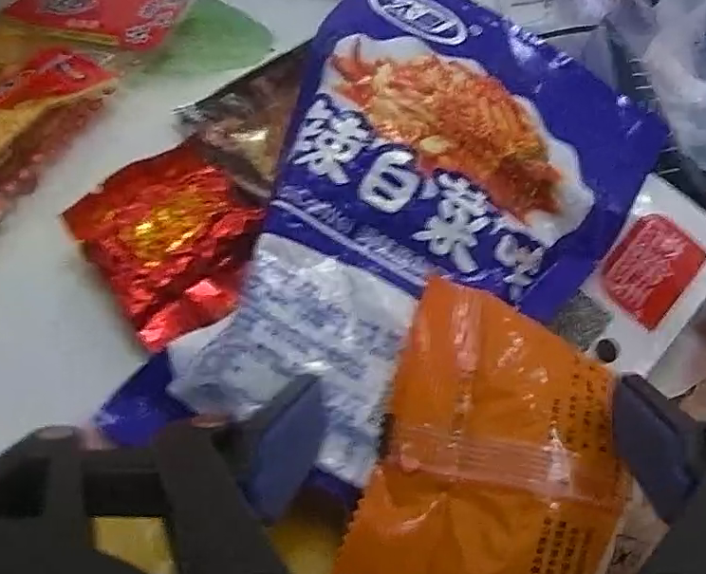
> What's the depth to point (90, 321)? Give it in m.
Depth: 0.203 m.
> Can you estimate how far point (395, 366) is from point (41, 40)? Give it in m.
Best guess: 0.212 m.
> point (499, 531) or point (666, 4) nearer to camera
Pretty sure it's point (499, 531).
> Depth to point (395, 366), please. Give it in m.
Depth: 0.170 m.
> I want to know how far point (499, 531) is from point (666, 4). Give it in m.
My estimate is 0.185 m.
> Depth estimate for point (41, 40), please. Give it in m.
About 0.267 m from the camera.
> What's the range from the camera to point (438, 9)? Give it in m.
0.223 m from the camera.
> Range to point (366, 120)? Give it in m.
Roughly 0.196 m from the viewpoint.
